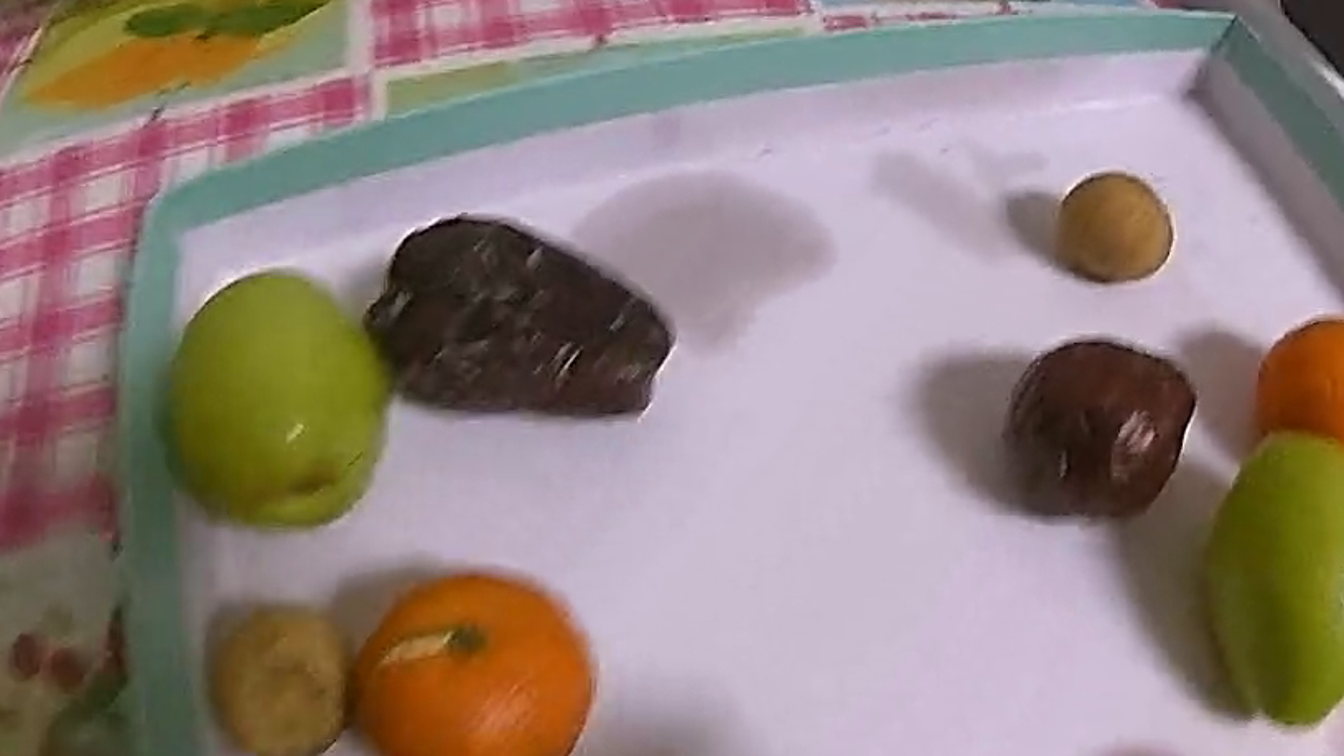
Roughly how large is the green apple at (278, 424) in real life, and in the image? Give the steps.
Physical span ≈ 4.6 cm
Endpoints: (278, 272), (278, 529)
Span in the image = 529 - 272 = 257 px
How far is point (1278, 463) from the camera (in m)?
0.150
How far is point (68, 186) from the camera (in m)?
0.239
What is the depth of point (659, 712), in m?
0.168
